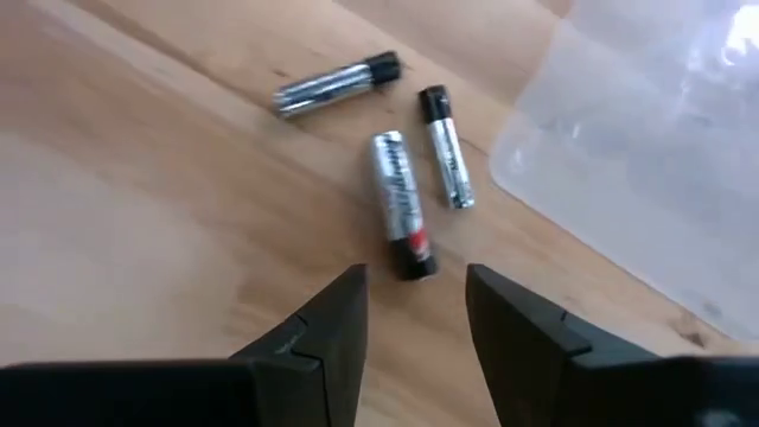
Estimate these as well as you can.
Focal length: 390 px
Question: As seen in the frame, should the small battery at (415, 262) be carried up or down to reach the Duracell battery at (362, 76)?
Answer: Up.

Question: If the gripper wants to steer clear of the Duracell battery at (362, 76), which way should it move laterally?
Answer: Right.

